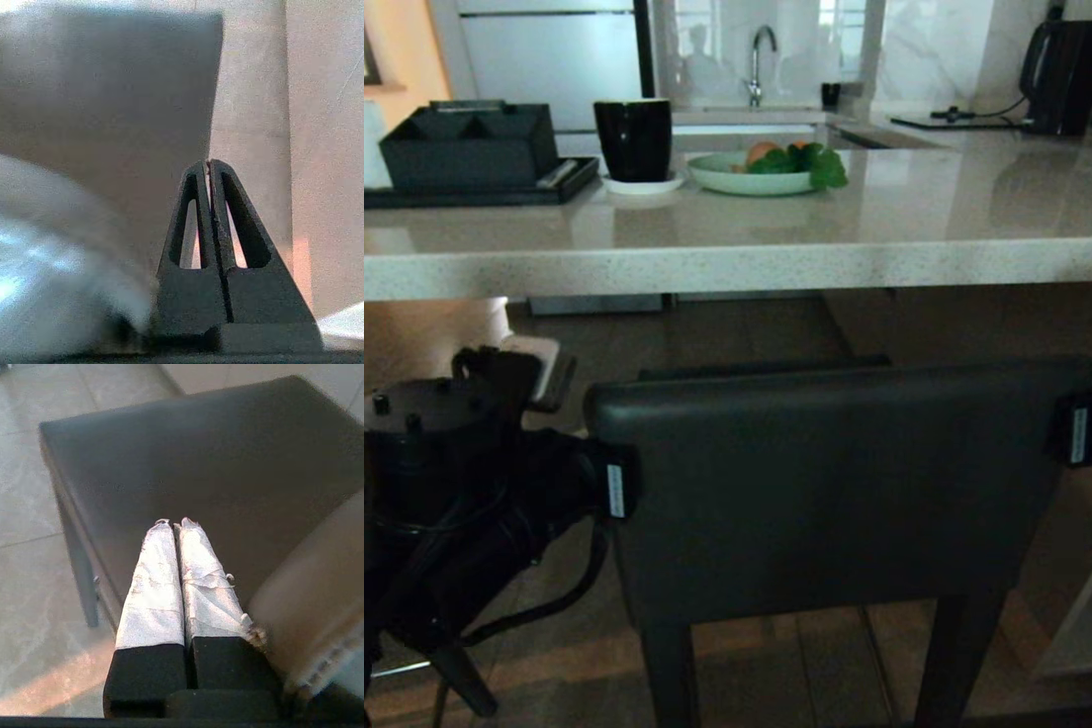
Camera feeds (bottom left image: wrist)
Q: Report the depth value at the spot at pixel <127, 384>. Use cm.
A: I'd say 172.4 cm.
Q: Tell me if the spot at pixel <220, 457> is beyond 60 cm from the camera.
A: No
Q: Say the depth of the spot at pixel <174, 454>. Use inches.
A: About 16.5 in.
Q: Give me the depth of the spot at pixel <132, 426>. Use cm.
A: About 44.4 cm from the camera.
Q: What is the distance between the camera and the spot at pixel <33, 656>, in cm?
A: I'd estimate 77.5 cm.
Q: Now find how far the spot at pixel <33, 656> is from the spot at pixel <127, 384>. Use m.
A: I get 1.475 m.
